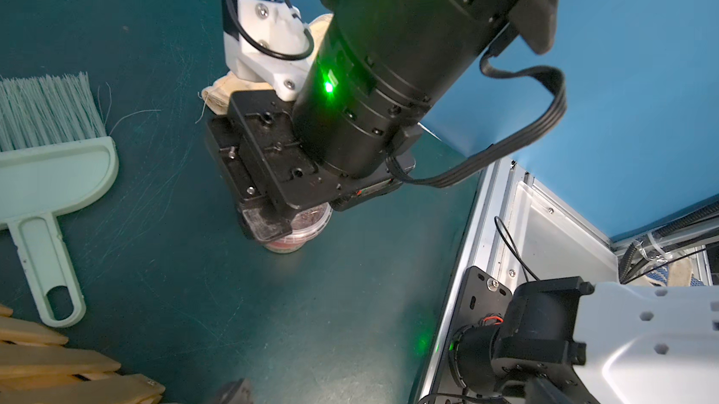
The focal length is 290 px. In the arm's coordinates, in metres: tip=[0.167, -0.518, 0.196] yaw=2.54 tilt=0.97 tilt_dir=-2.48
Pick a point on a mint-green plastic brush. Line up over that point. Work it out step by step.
Mint-green plastic brush: at (48, 151)
Spot straight below the gripper: (301, 375)
Gap right in the image ~ -0.209 m
Gap up in the image ~ 0.147 m
Image right, in the arm's axes = (cos(yaw), sin(yaw)) = (cos(2.54), sin(2.54)) = (-0.824, 0.566)
Image up, in the arm's axes = (-sin(yaw), cos(yaw)) = (-0.566, -0.824)
Move = gap right * image right + gap up * image up = -0.209 * (-0.824, 0.566) + 0.147 * (-0.566, -0.824) = (0.089, -0.239) m
New position = tip + move = (0.167, -0.518) + (0.089, -0.239) = (0.256, -0.757) m
Distance to move = sqrt(0.089**2 + (-0.239)**2) = 0.255 m
Lined up before moving (within 0.02 m)? 0.255 >= 0.02, so no
